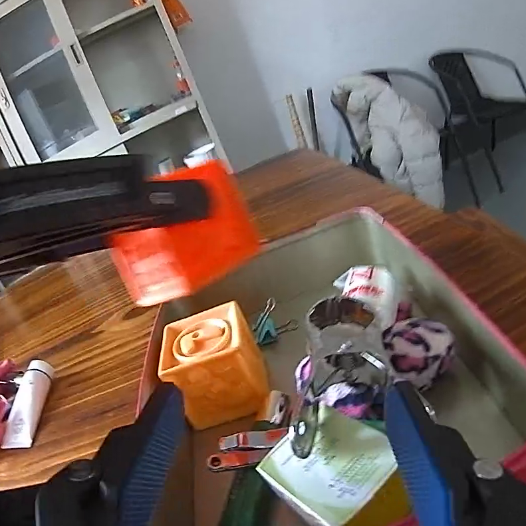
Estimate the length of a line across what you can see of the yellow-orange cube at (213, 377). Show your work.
Real size ≈ 7.4 cm
Opposite edges: (191, 315), (230, 421)
Size in pixels = sqrt((230 - 191)^2 + (421 - 315)^2) = 113 px
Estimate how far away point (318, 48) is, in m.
1.896
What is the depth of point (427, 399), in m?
0.215
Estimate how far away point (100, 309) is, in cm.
49.0
